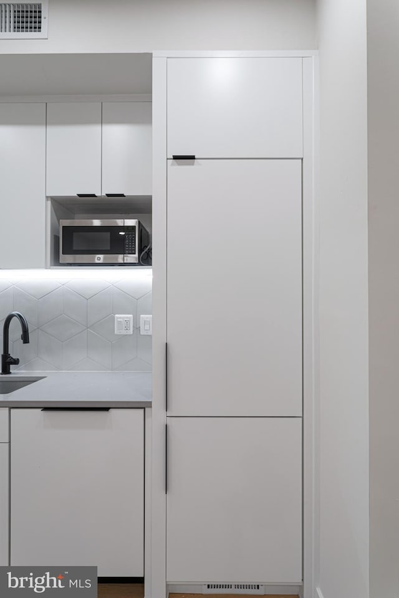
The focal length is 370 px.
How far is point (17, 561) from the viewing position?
1.58 metres

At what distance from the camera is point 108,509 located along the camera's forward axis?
5.18 feet

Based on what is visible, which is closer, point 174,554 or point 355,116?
point 355,116

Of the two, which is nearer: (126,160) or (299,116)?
(299,116)

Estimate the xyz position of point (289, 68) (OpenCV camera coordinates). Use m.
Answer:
(0.38, -0.98, 1.55)

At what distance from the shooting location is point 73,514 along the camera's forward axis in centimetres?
158

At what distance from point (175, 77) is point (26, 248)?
1123 millimetres

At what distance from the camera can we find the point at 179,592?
5.32 ft

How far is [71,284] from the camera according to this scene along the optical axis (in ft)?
7.38

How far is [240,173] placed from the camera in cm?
156

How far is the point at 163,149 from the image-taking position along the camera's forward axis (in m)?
1.56

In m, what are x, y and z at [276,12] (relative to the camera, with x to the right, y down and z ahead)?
(0.34, -1.27, 1.62)

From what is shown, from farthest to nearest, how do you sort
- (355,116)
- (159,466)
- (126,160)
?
(126,160) → (159,466) → (355,116)

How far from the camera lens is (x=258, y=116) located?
1553mm

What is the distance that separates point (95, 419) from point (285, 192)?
1281 mm

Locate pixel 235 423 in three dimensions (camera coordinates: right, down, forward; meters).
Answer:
(0.16, 0.53, 1.56)

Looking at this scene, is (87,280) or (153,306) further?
(87,280)

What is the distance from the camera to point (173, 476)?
5.10ft

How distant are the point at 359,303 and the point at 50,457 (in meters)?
1.40

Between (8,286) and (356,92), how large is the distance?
6.86 ft

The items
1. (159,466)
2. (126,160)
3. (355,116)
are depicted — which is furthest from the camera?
(126,160)

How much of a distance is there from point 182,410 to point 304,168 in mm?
1158

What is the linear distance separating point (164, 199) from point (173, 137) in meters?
0.26
